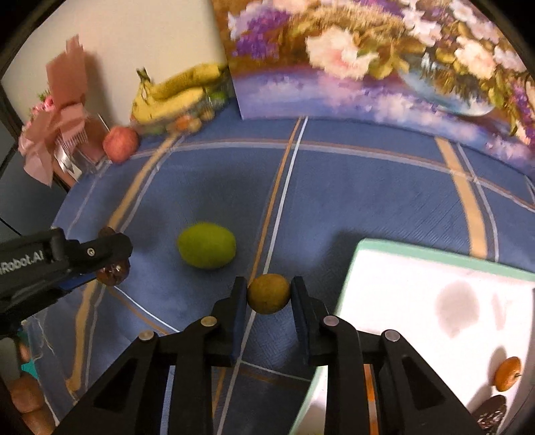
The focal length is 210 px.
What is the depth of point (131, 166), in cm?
30.6
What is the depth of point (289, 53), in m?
0.18
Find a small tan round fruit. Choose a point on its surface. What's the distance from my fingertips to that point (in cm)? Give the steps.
Where the fingertips would meet: pixel (268, 286), depth ≈ 12.9 cm
Small tan round fruit: pixel (268, 292), depth ≈ 10.5 cm
Ahead = object depth − fingertip depth = 10.5 − 12.9 = -2.4 cm
Right of the fingertips ≈ 0.0 cm
Down from the fingertips ≈ -0.3 cm
Distance = √(ahead² + right² + down²) = √((-2.4)² + 0.0² + (-0.3)²) = 2.4 cm
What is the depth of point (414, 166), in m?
0.17
